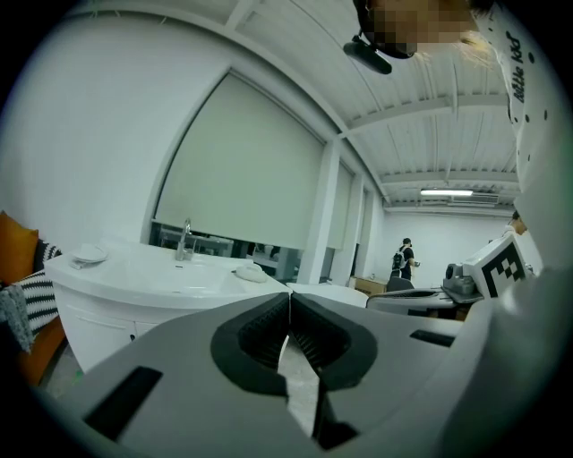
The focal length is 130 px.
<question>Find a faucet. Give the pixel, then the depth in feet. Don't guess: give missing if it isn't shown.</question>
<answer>(x=181, y=244), 2.2 ft</answer>
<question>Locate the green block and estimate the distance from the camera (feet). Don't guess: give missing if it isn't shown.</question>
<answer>missing</answer>
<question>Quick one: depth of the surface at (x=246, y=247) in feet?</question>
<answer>4.1 ft</answer>
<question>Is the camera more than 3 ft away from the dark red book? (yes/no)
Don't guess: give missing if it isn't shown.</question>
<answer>missing</answer>
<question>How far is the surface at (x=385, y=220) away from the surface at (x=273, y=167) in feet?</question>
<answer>13.7 ft</answer>
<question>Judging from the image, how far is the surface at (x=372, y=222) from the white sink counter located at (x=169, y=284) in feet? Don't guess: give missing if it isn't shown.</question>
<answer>11.7 ft</answer>
